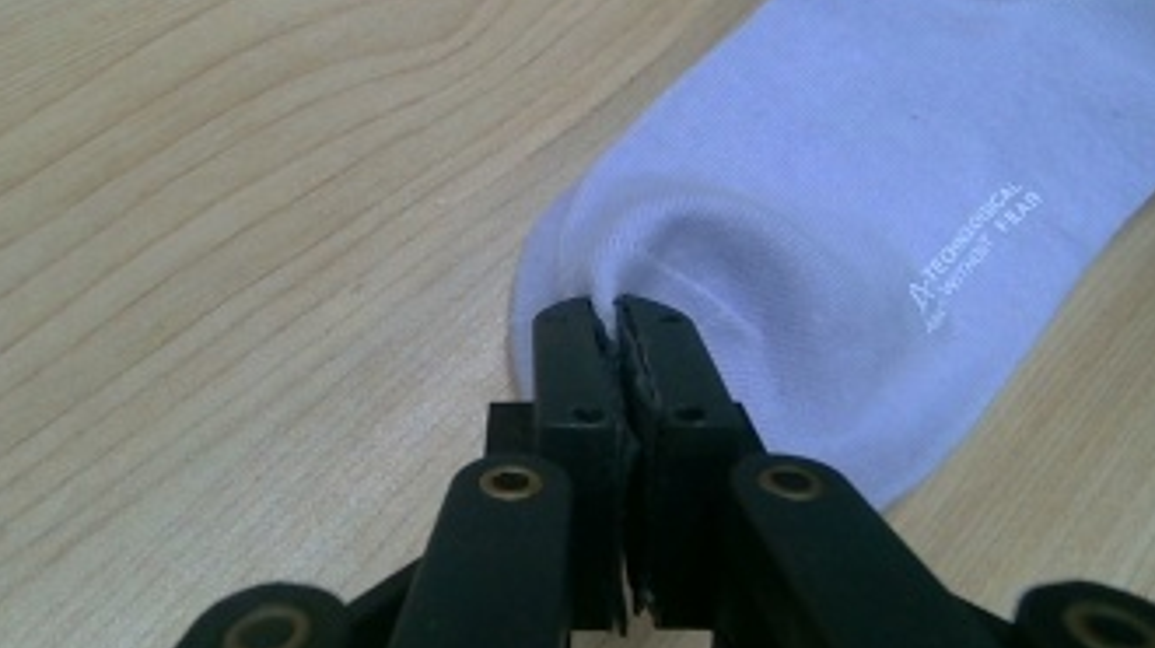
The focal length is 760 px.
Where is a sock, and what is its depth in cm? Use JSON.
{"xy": [866, 194], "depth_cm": 15.1}
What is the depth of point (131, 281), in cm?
13.8
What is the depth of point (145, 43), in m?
0.158
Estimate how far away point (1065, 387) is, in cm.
15.0
